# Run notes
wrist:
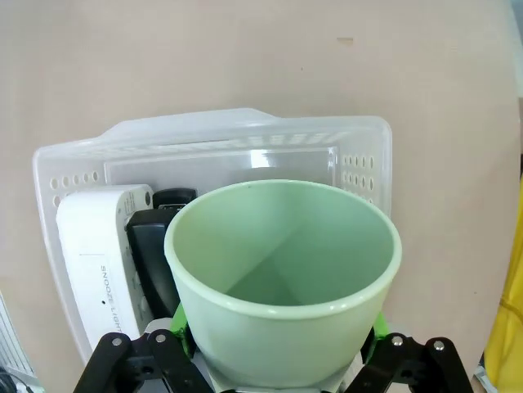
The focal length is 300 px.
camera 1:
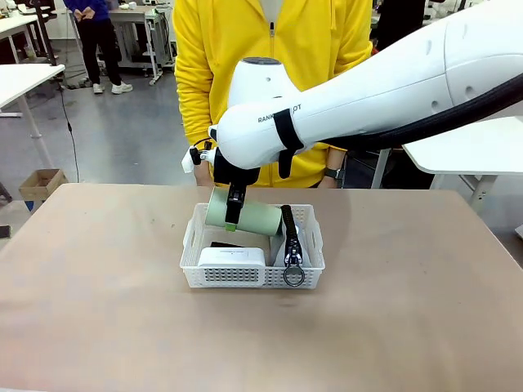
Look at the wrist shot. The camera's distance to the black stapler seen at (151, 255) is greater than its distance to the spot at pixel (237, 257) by 3.7 cm.
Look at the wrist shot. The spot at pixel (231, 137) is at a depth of 15.8 cm.
